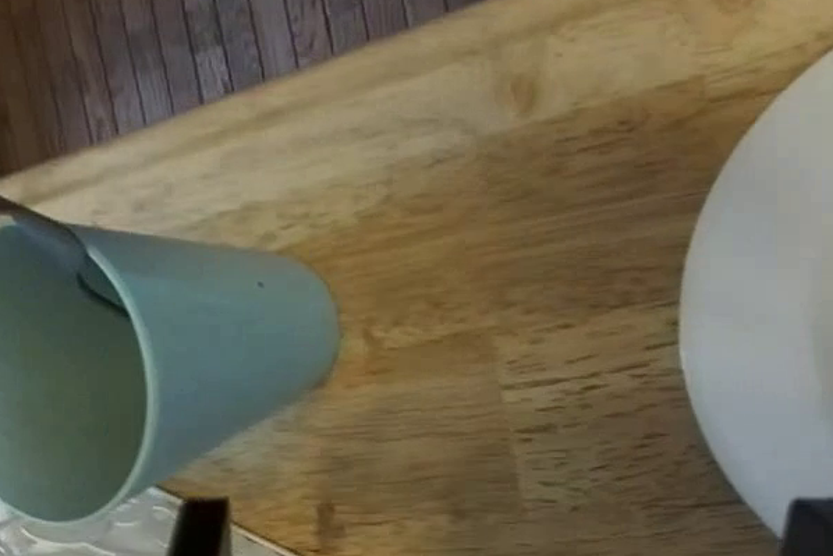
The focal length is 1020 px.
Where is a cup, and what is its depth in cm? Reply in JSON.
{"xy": [95, 393], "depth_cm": 34.1}
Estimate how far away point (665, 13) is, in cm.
30.7
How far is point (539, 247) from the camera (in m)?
0.341
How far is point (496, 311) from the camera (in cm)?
35.4
